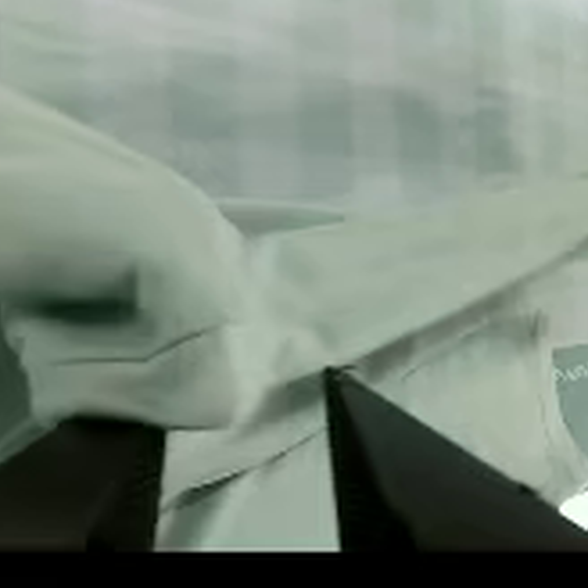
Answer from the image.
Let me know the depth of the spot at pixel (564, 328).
58.5 centimeters, roughly.
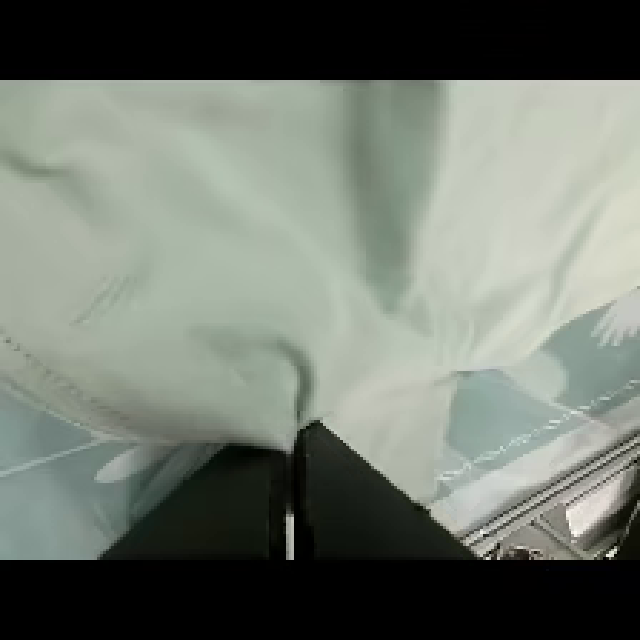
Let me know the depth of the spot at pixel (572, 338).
41.3 centimeters, roughly.
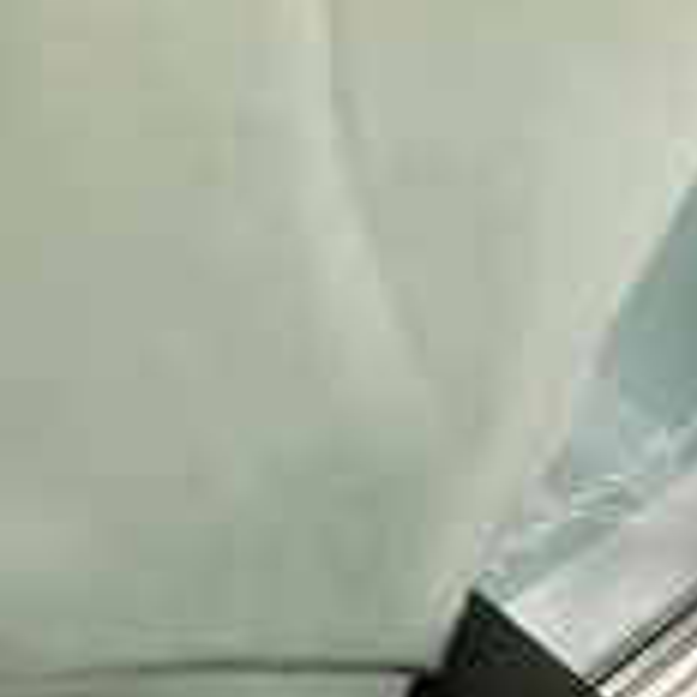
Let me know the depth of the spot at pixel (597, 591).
48.2 centimeters, roughly.
